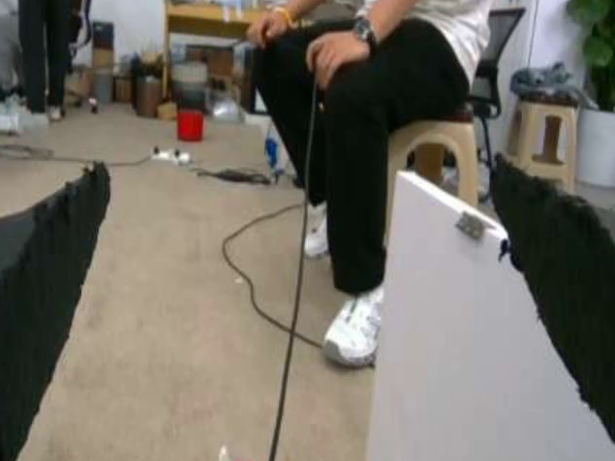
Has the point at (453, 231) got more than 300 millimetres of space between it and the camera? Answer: Yes
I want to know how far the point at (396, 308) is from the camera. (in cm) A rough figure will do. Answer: 72 centimetres from the camera.
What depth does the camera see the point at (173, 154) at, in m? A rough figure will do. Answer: I'd estimate 2.63 metres.
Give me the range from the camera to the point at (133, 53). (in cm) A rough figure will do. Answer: Somewhere near 439 centimetres.
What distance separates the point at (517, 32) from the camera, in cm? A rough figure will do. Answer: The camera is 324 centimetres from the point at (517, 32).
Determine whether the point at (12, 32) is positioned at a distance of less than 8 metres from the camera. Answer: Yes
